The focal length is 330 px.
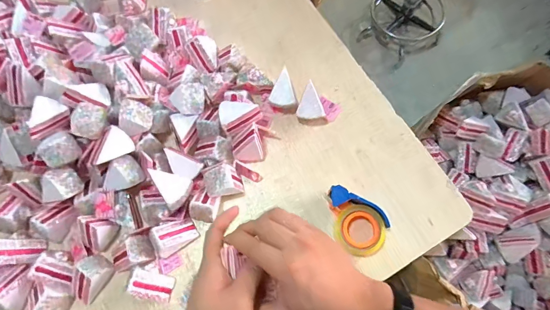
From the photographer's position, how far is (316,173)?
0.777 meters

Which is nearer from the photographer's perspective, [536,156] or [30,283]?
[30,283]

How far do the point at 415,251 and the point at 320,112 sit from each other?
0.366 m

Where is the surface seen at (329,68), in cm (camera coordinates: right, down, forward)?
(13.8, -21.7, 84.2)

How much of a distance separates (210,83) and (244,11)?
0.275 meters

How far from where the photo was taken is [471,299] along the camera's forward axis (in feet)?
3.236

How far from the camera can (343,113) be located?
0.811 meters

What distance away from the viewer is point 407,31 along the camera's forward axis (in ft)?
5.307

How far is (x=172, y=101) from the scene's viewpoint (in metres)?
0.775

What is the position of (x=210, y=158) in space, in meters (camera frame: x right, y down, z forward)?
(-0.141, 0.008, 0.727)

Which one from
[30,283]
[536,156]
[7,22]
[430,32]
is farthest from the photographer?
[430,32]

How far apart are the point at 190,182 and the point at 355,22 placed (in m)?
1.336

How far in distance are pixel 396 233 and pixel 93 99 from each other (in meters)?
0.711

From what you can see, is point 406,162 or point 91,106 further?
point 406,162

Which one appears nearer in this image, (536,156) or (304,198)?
(304,198)

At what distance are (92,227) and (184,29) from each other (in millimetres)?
497

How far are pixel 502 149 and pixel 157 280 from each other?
3.144ft

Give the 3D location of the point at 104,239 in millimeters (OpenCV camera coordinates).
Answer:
(-355, 176, 695)

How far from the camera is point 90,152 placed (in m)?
0.694

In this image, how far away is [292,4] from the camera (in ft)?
2.928

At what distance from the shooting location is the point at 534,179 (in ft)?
3.127

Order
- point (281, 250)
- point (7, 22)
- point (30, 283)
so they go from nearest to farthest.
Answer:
point (281, 250)
point (30, 283)
point (7, 22)

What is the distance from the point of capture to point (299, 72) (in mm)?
858
